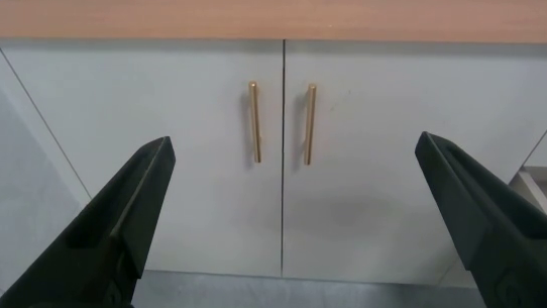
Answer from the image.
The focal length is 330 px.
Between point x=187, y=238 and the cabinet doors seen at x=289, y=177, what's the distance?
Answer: 0.298 meters
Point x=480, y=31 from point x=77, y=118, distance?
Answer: 0.560 meters
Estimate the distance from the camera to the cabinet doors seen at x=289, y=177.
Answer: 0.567 meters
